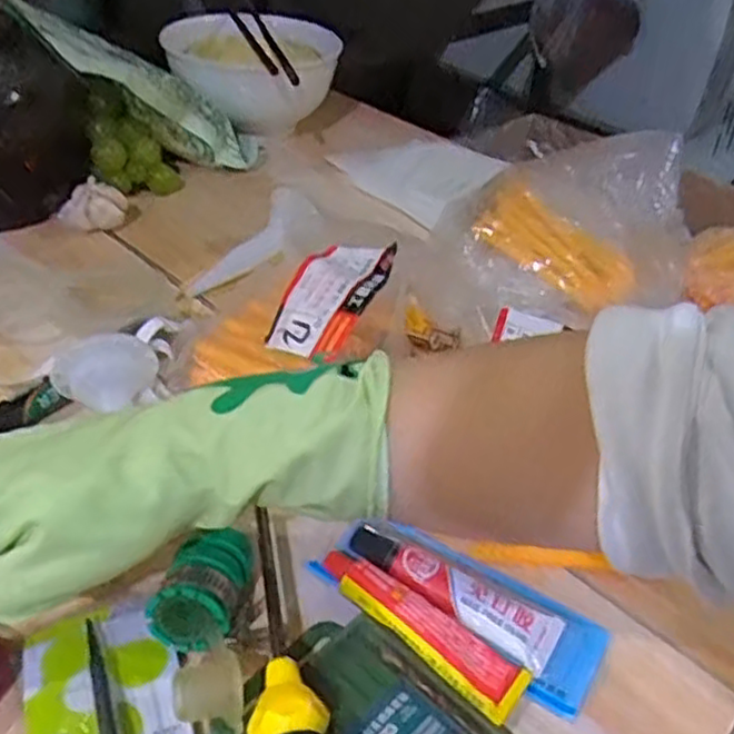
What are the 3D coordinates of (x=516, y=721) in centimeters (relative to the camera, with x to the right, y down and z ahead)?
(6.0, 14.2, 30.9)

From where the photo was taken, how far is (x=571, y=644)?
332 millimetres

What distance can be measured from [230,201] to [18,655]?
41.4 cm

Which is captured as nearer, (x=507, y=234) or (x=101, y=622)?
(x=101, y=622)

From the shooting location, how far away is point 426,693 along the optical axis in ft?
1.016

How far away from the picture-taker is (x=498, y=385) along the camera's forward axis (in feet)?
0.880

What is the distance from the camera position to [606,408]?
0.806 ft

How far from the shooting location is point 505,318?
473 mm

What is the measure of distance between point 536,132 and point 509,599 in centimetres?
99.0

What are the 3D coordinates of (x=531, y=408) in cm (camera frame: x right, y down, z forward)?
(5.6, 1.4, 26.5)

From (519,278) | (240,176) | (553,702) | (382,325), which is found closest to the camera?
(553,702)

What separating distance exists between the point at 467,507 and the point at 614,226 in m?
0.337

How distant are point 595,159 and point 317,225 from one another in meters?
0.194

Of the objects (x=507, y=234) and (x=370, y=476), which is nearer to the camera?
(x=370, y=476)

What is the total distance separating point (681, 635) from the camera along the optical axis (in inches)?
13.48

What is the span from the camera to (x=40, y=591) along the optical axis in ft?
0.876

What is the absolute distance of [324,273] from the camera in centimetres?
44.0

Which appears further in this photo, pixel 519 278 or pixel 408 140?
pixel 408 140

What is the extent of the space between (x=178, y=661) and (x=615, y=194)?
1.289 ft

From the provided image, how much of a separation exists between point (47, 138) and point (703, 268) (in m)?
0.476

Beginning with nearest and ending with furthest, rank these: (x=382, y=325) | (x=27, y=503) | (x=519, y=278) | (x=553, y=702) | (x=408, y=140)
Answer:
(x=27, y=503) → (x=553, y=702) → (x=382, y=325) → (x=519, y=278) → (x=408, y=140)

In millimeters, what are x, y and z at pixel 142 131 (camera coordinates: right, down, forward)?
(-178, -187, 635)

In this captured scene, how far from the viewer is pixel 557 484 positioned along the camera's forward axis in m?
0.271
